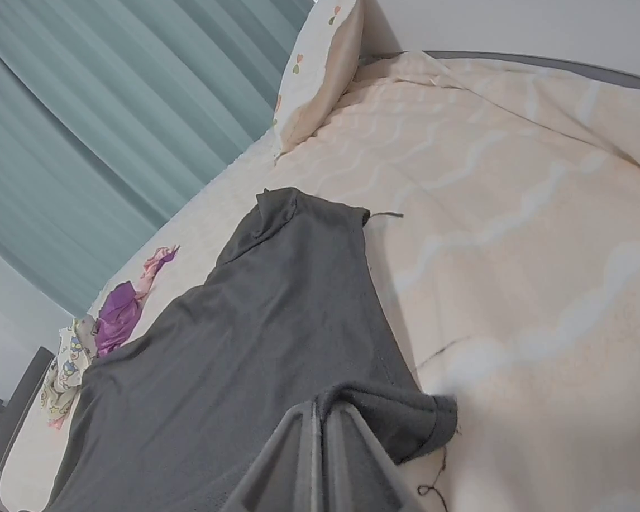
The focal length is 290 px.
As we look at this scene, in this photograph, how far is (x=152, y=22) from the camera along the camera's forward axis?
42.97 inches

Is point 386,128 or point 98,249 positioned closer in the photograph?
point 386,128

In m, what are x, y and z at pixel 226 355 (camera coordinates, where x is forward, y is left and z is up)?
(0.235, 0.081, -0.086)

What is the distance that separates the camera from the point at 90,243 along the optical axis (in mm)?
1793

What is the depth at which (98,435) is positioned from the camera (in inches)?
11.50

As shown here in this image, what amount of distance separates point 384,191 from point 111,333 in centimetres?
58.6

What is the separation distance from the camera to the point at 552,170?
14.9 cm

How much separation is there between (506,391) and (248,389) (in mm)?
155

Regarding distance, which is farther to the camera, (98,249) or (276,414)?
(98,249)

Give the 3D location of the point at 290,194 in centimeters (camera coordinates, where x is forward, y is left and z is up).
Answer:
(35.6, 3.7, 7.7)

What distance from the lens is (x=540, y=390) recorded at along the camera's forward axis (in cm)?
8.8

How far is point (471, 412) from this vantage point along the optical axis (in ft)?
0.32

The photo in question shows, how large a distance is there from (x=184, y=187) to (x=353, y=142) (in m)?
1.55

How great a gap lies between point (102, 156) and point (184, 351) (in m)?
1.83

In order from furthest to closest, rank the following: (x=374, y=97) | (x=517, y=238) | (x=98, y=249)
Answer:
(x=98, y=249), (x=374, y=97), (x=517, y=238)

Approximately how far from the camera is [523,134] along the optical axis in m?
0.19

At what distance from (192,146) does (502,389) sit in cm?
177.1

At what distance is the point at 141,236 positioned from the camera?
1.80m

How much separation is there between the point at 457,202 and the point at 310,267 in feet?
0.42

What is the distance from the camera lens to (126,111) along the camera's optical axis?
1344 mm

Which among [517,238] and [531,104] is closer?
[517,238]

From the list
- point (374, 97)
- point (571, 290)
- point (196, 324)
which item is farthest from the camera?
point (374, 97)

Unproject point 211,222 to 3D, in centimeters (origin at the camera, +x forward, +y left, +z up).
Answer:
(64.2, 25.0, 7.7)
